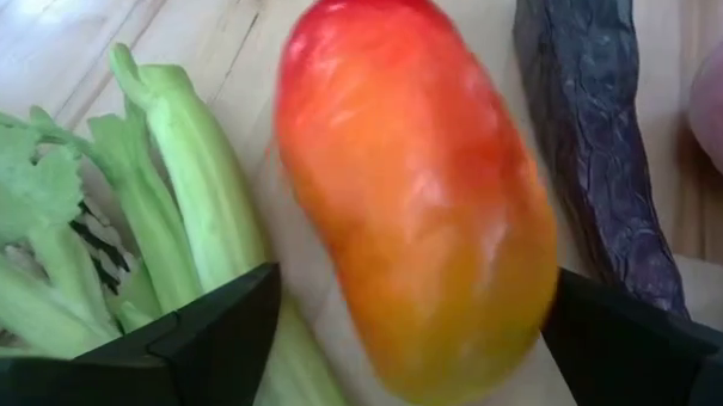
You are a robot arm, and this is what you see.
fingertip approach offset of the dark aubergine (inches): 1.4
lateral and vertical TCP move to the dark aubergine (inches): right 2.1, then up 2.7
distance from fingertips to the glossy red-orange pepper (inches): 1.7
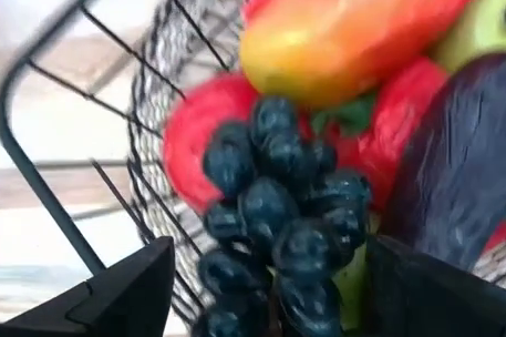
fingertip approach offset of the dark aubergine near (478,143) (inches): 0.3
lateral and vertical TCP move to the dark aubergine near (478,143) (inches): right 2.4, then up 1.3
